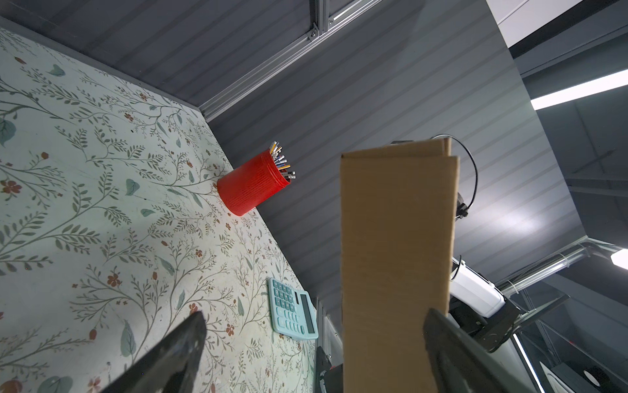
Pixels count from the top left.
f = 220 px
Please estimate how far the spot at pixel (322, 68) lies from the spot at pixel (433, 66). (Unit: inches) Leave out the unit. 14.1
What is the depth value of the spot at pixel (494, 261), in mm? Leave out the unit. 775
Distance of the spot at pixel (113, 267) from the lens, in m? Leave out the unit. 0.240
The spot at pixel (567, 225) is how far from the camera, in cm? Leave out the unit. 74.5
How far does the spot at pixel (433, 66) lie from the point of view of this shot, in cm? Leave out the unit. 70.6
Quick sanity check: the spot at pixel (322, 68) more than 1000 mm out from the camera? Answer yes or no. No.
